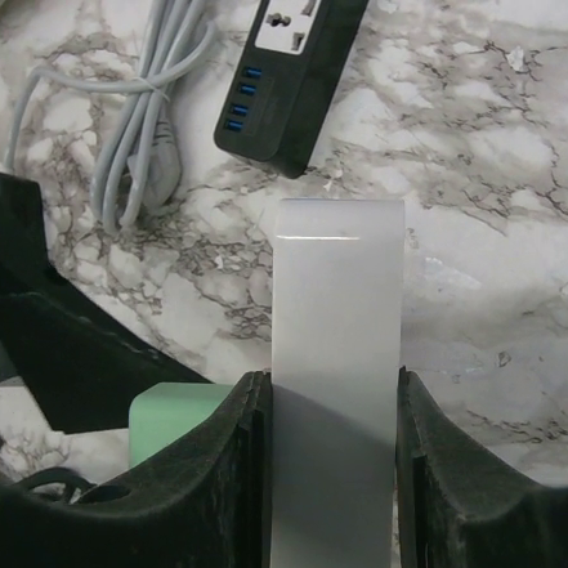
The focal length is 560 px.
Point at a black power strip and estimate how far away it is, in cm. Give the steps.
Pixel: (303, 32)
Endpoints: (242, 57), (334, 90)
Span in pixels = √((334 - 242)² + (90 - 57)²) = 98 px
True span ≈ 5.6 cm
Depth = focal length × true span / span in pixels = 560 × 5.6 / 98 = 32.0 cm
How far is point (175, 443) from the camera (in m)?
0.095
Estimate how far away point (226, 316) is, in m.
0.347
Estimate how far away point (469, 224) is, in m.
0.284
